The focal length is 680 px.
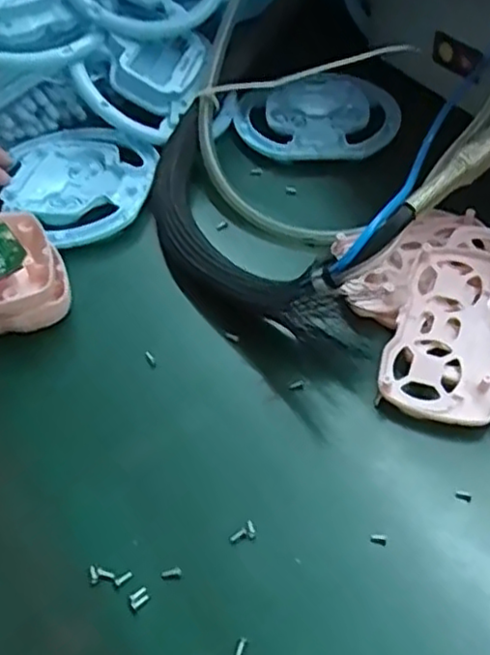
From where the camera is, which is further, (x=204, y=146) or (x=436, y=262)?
(x=204, y=146)

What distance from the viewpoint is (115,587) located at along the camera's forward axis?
25.8 cm

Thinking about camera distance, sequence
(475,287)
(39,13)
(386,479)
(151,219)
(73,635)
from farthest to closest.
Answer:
(39,13) → (151,219) → (475,287) → (386,479) → (73,635)

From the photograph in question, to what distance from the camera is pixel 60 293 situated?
1.136ft

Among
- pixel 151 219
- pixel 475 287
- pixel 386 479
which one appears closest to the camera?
pixel 386 479

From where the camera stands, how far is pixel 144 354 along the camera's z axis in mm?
331

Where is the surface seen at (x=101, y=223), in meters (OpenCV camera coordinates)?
(-0.078, -0.058, 0.391)

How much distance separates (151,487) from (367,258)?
5.30 inches

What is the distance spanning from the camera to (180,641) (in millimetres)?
240

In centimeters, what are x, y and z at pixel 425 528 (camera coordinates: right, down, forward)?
(7.2, 8.0, 26.2)

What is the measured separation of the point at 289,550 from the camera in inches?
10.26

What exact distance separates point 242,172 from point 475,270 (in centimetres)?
16.2

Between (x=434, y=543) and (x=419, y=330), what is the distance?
0.321 feet

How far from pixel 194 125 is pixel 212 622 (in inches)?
11.42

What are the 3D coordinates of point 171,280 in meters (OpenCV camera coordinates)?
(-0.037, -0.024, 0.360)

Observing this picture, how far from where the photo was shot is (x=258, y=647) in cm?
23.9

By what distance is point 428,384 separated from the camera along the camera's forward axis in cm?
29.4

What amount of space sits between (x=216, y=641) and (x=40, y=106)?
0.354m

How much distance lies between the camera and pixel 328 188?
41.1 centimetres

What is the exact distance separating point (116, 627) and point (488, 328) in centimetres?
19.7

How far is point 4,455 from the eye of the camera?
0.985ft

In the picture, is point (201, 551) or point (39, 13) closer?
point (201, 551)
